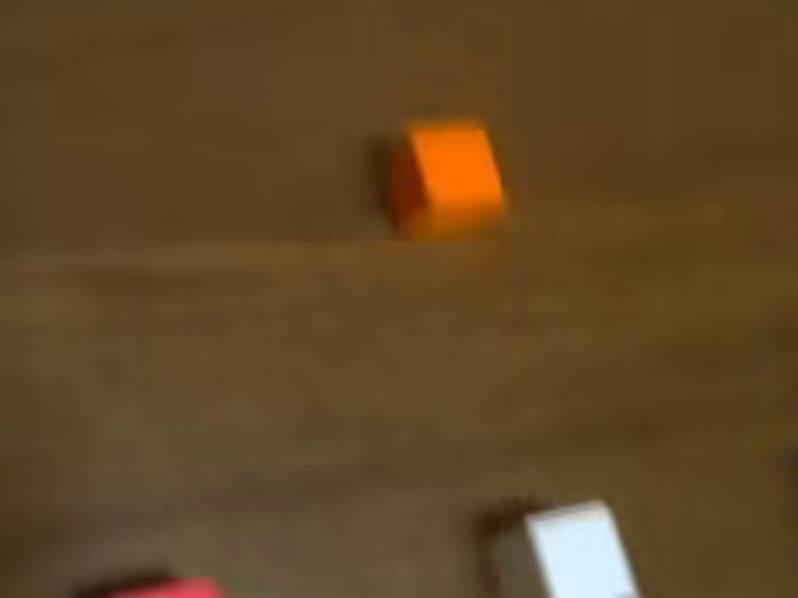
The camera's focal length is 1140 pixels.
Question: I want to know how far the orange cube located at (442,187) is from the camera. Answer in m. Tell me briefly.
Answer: About 0.359m.

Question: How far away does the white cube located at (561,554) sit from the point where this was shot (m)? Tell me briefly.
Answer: That's 0.309m.

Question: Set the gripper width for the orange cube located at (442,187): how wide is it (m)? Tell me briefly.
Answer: Around 0.035m, I'd say.

